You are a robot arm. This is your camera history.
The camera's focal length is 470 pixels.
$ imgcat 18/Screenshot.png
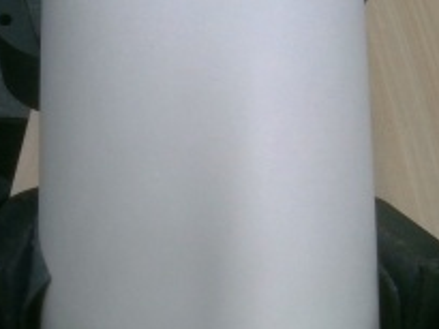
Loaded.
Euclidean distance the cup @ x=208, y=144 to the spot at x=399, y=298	40 mm.
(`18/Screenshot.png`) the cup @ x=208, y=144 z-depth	69 mm.
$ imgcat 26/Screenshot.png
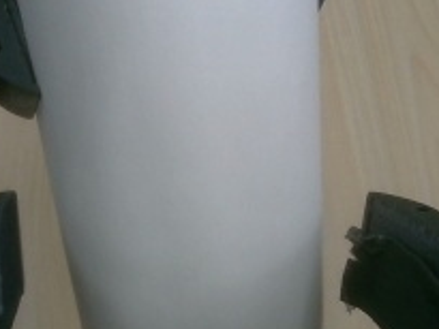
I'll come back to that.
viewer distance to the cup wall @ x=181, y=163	96 mm.
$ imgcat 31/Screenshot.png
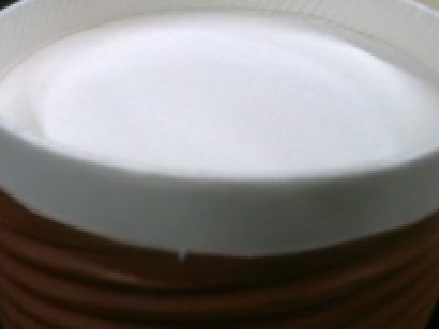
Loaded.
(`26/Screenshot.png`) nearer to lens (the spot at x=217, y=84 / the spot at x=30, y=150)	The spot at x=217, y=84.
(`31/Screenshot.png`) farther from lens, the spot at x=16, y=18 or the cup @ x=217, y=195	The spot at x=16, y=18.
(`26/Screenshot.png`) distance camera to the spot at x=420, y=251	85 mm.
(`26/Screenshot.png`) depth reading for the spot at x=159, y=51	92 mm.
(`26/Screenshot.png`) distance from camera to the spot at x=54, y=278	174 mm.
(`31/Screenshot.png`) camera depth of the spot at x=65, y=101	69 mm.
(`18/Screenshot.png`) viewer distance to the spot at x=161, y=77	70 mm.
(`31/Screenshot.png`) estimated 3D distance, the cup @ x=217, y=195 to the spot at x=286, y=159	21 mm.
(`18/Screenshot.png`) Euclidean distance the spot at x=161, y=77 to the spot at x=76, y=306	37 mm.
